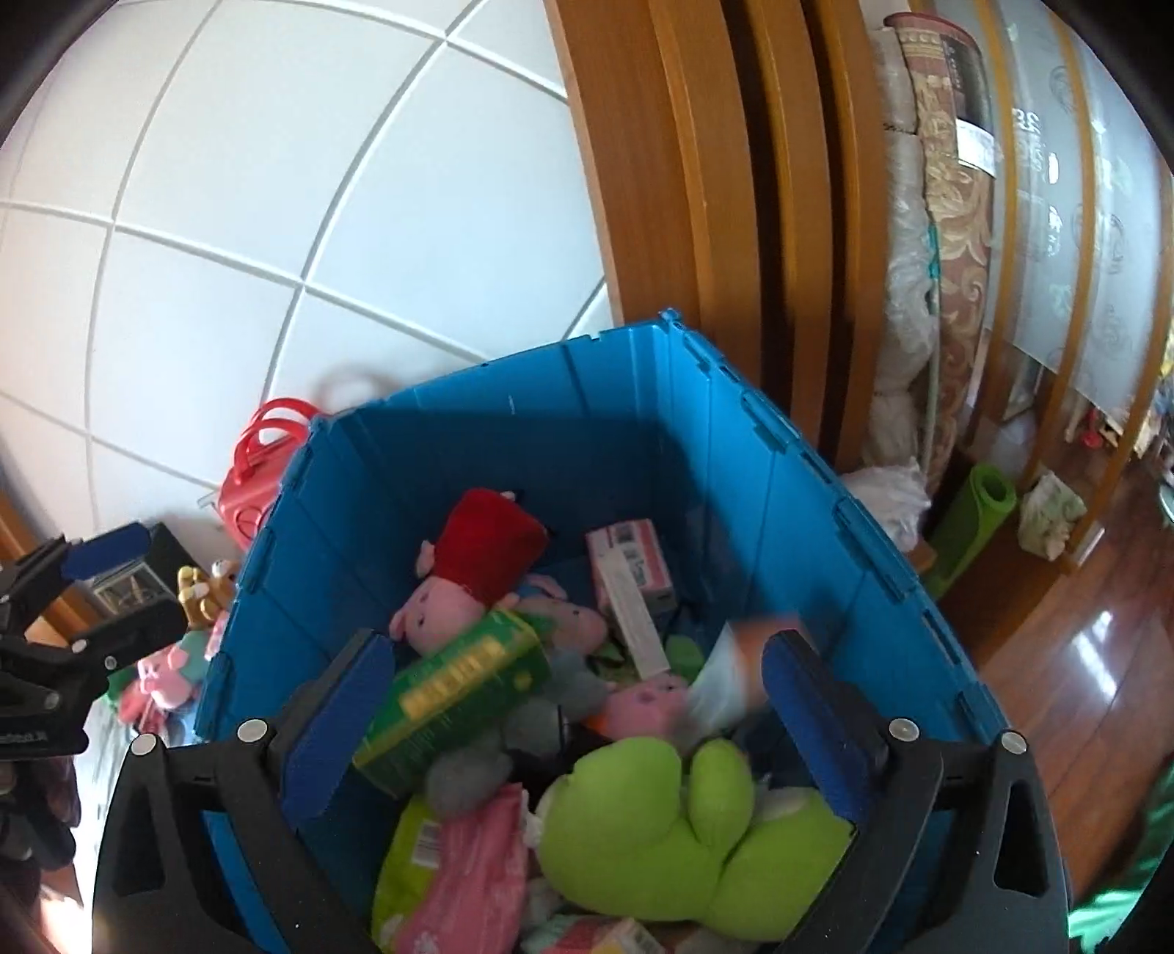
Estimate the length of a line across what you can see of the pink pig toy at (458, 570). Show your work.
Real span ~ 12.4 cm
Edges: (419, 551), (517, 600)
Span in the image = sqrt((517 - 419)**2 + (600 - 551)**2) = 110 px
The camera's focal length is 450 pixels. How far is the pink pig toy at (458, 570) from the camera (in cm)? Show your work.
Depth = focal length * real span / span in the image = 450 * 12.4 / 110 = 50.7 cm
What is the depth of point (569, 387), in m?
0.490
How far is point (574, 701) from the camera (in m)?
0.334
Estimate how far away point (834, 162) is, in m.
0.499
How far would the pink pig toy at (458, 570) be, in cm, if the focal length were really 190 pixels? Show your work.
Depth = focal length * real span / span in the image = 190 * 12.4 / 110 = 21.4 cm
